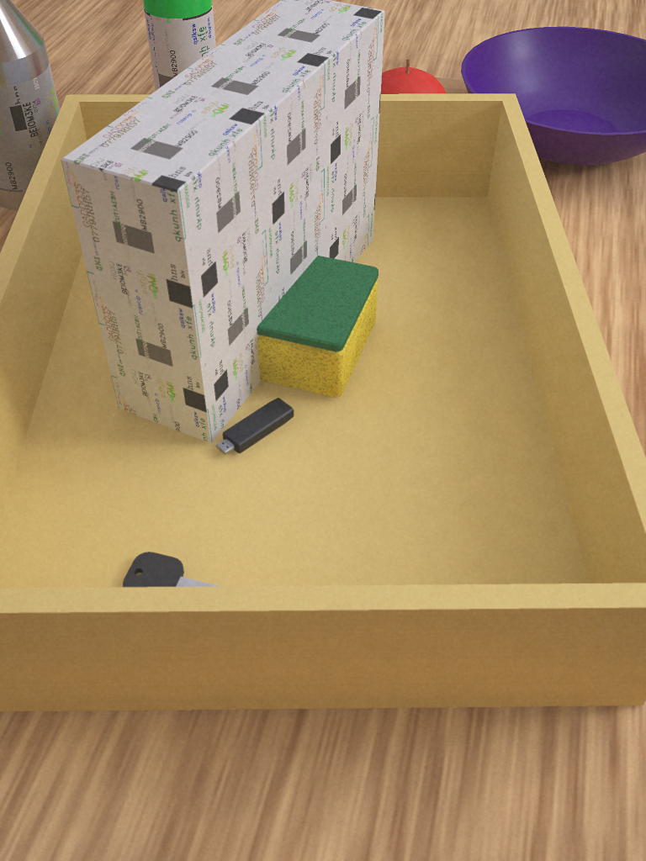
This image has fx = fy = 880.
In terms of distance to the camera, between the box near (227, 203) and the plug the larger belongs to the plug.
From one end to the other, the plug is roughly five centimetres.
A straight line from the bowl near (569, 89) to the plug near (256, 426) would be forty-six centimetres long.
